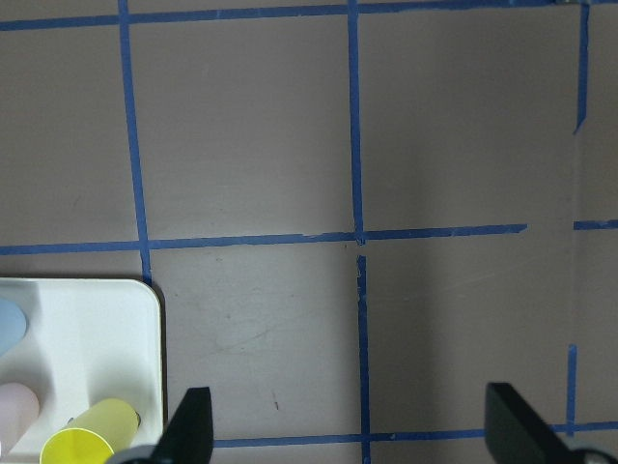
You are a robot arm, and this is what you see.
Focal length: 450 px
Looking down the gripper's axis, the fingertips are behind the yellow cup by 269 mm.
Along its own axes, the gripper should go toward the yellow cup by 223 mm to the left and 172 mm down.
